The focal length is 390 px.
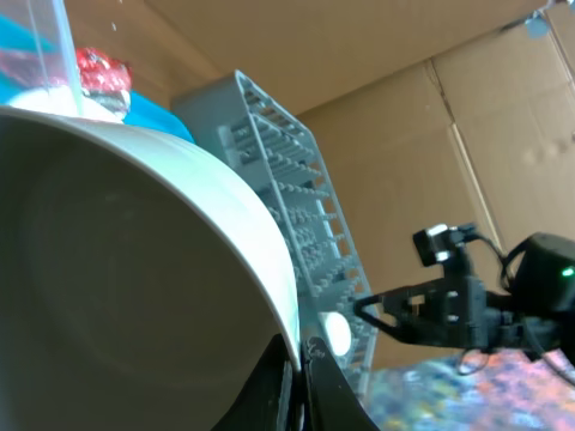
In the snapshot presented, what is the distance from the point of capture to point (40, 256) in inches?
5.31

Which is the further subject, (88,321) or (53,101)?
(53,101)

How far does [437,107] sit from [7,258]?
1.128m

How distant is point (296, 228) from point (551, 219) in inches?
26.65

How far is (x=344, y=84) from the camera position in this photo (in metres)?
1.059

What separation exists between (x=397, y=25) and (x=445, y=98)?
0.308 m

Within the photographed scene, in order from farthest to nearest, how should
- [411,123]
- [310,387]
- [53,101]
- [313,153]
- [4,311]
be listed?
[411,123] > [313,153] > [53,101] > [4,311] > [310,387]

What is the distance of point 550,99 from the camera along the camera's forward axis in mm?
992

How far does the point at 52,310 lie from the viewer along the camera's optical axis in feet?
0.454

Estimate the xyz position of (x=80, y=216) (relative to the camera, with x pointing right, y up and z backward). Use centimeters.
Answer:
(-7.1, 0.0, -13.5)

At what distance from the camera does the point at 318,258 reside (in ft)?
2.928

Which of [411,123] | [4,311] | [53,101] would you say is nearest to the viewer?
[4,311]

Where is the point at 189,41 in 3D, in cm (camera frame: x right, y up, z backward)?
(-17.0, 30.5, -68.4)

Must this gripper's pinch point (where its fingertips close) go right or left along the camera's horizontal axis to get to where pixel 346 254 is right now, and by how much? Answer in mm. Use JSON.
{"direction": "right", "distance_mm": 145}

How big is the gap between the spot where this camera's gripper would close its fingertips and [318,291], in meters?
0.713

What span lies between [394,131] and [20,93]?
3.183 ft

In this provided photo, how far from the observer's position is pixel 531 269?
1.261 ft

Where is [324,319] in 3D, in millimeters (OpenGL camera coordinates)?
(48, -134, -502)

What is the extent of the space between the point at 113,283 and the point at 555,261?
0.392m

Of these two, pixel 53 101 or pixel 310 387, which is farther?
pixel 53 101

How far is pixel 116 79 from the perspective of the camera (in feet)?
1.244

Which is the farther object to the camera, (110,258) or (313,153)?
(313,153)

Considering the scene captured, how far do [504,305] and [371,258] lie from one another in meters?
0.695

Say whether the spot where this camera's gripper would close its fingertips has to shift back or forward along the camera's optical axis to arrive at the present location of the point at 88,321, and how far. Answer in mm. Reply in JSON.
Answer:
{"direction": "forward", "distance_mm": 48}

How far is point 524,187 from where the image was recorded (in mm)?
993

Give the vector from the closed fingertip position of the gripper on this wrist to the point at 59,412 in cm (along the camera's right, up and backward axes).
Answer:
(-7.7, -3.1, -3.5)

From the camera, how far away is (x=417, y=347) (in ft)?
3.420
